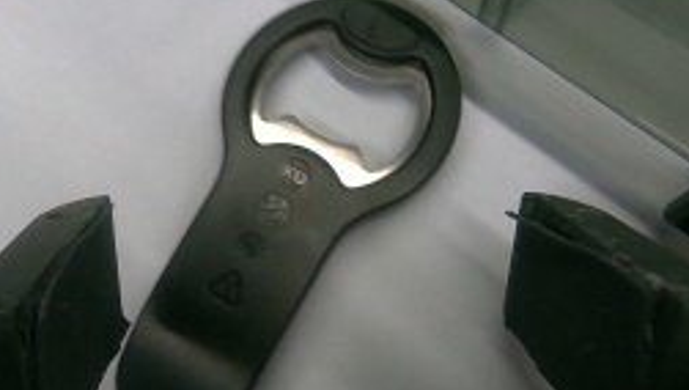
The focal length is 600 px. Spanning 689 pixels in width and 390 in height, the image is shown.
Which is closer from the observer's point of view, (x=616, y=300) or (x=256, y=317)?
(x=616, y=300)

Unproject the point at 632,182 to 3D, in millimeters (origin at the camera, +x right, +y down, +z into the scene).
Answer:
(53, -2, 118)

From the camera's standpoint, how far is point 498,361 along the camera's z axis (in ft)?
0.368

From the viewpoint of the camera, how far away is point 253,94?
0.123 m

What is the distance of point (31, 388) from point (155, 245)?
0.060m

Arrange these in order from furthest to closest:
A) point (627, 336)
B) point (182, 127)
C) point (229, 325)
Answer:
point (182, 127), point (229, 325), point (627, 336)

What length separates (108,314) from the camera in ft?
0.325

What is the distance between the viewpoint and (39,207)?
0.413 ft

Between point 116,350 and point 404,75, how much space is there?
78 millimetres

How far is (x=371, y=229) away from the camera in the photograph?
0.391 ft

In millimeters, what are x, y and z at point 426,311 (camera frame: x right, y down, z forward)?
(15, 22, 115)

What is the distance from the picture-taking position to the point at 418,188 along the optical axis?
4.63 inches

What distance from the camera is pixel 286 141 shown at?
0.394 feet

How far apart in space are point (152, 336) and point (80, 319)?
0.099 ft

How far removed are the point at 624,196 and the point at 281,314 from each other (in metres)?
0.067

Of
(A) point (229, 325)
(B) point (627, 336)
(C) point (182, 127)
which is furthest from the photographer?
(C) point (182, 127)

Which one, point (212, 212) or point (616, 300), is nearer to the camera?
point (616, 300)

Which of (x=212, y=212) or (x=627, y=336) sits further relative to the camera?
(x=212, y=212)

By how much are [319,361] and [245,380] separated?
16 millimetres

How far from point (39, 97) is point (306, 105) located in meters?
0.062

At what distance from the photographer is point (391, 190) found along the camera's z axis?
115mm

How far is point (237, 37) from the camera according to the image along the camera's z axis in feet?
0.427

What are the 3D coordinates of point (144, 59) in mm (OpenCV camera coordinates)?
(-45, -30, 131)
